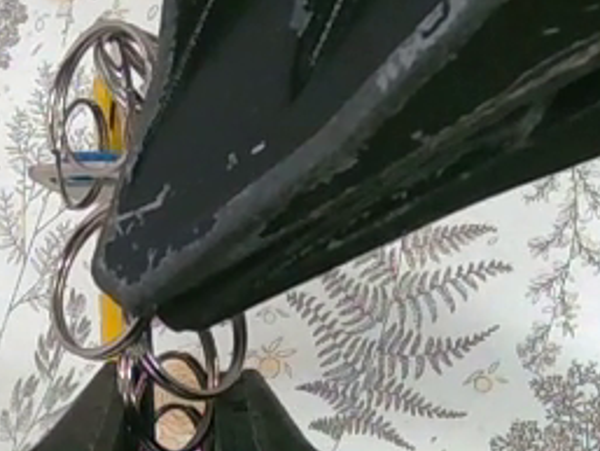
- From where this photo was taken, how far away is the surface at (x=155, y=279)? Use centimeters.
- 10.3 centimeters
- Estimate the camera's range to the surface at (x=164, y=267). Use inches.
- 4.0 inches
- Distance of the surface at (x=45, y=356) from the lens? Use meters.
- 0.460 meters
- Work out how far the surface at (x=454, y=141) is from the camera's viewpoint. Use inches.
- 3.4 inches
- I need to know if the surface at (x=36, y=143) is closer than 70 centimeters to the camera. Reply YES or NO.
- YES
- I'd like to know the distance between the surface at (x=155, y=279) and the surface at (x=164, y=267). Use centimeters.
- 0.2 centimeters
